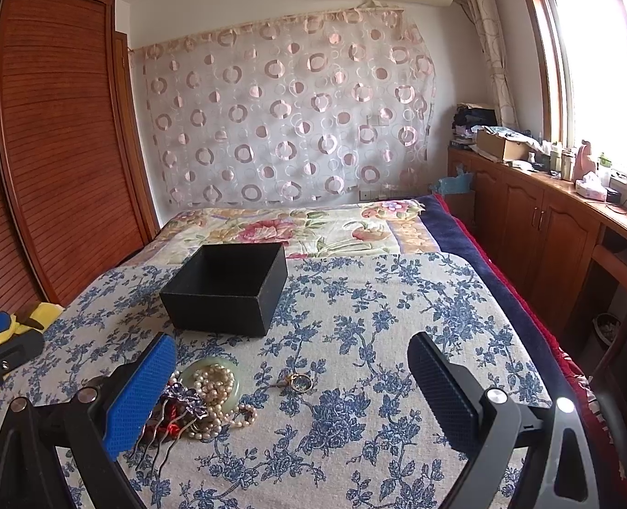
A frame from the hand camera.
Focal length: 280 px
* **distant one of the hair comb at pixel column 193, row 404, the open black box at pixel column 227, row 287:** the open black box
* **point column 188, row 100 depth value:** 182.3 cm
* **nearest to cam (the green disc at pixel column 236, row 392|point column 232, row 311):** the green disc at pixel column 236, row 392
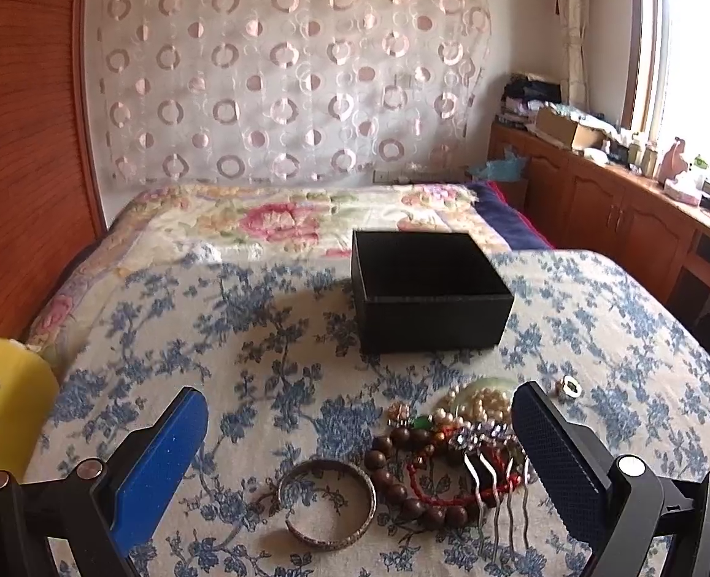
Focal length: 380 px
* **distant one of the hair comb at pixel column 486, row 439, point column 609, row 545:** the hair comb at pixel column 486, row 439
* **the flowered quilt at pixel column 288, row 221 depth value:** 122.7 cm
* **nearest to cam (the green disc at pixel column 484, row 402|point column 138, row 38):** the green disc at pixel column 484, row 402
